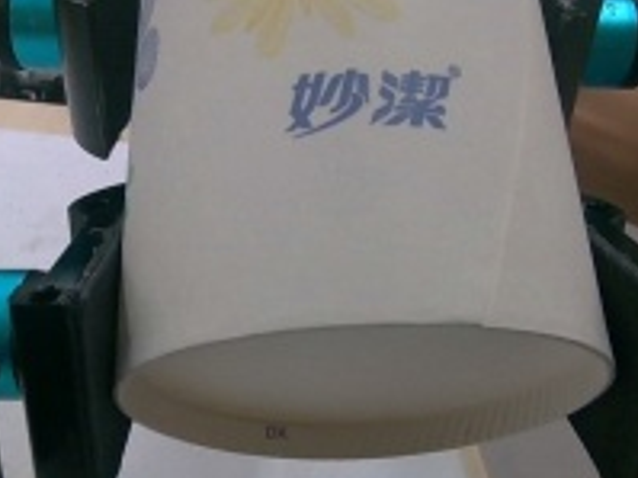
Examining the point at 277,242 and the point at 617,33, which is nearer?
the point at 277,242

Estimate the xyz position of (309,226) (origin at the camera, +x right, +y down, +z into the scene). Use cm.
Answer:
(-0.1, -0.1, 6.9)

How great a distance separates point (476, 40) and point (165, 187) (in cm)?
3.8

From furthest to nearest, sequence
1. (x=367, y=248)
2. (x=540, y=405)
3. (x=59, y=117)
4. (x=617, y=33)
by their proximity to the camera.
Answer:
(x=59, y=117)
(x=617, y=33)
(x=540, y=405)
(x=367, y=248)

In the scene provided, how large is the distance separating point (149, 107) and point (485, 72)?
0.129ft

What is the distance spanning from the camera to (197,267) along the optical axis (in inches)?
2.82

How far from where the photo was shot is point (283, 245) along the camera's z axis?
6.9 centimetres

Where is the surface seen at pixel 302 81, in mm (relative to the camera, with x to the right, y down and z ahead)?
(-2, -17, 73)

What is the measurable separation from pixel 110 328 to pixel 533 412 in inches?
2.16

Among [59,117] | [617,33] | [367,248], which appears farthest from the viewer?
[59,117]

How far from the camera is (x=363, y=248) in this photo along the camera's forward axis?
0.222ft

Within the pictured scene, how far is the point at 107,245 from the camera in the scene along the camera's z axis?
0.286 ft

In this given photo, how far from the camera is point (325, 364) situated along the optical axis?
80 millimetres

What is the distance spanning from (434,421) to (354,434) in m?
0.011

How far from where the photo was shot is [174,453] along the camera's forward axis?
0.892 feet

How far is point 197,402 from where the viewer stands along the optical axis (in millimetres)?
88

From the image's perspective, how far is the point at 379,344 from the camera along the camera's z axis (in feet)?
0.242

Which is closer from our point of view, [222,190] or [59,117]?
[222,190]

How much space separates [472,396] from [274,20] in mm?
52

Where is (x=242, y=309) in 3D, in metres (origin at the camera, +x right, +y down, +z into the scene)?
(-0.008, 0.007, 0.069)

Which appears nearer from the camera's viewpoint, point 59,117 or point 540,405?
point 540,405

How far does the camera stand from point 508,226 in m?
0.072
